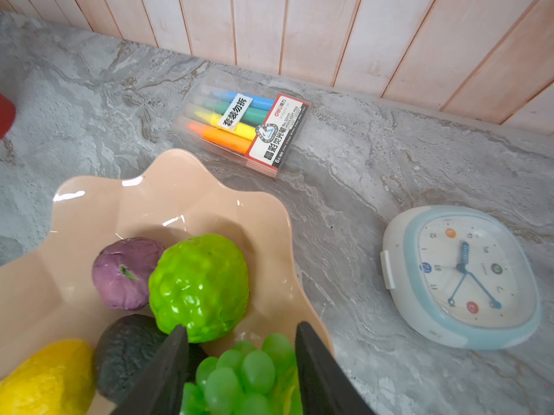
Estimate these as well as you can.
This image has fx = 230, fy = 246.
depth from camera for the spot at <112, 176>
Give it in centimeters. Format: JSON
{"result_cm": 24.8}
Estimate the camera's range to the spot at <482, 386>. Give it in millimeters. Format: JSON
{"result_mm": 210}
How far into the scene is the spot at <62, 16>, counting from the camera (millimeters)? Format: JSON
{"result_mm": 348}
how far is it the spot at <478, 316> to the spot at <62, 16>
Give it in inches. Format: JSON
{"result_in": 26.3}
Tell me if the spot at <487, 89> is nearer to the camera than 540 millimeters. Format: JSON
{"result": true}
